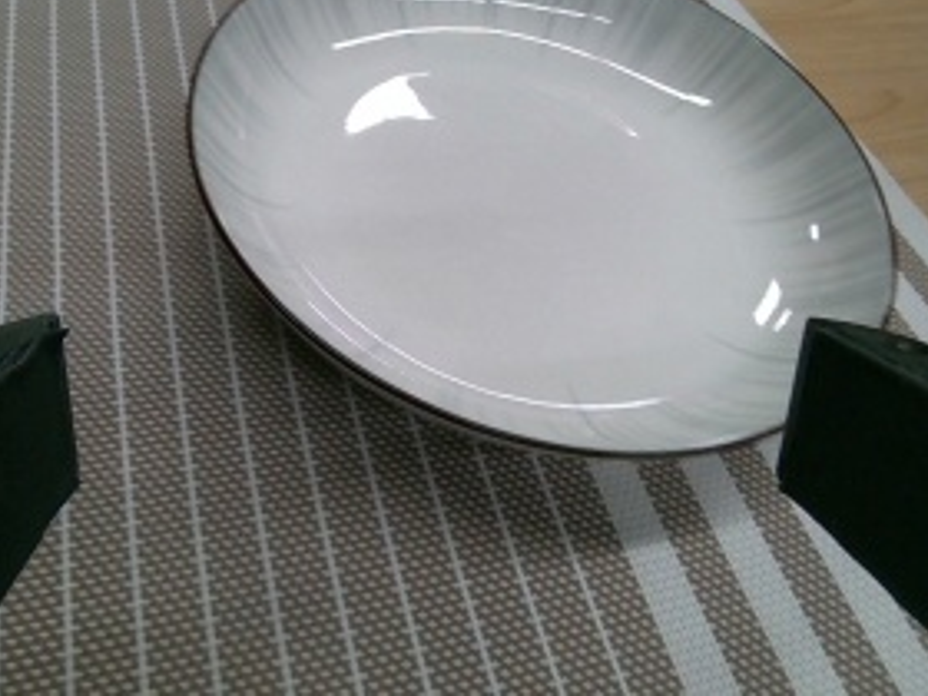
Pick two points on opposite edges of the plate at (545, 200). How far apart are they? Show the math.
True span ≈ 17.1 cm
Opposite edges: (201, 69), (880, 324)
Apparent span = √((880 − 201)² + (324 − 69)²) = 725 px
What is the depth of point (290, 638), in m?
0.137
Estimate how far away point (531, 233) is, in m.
0.204
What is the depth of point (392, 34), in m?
0.228
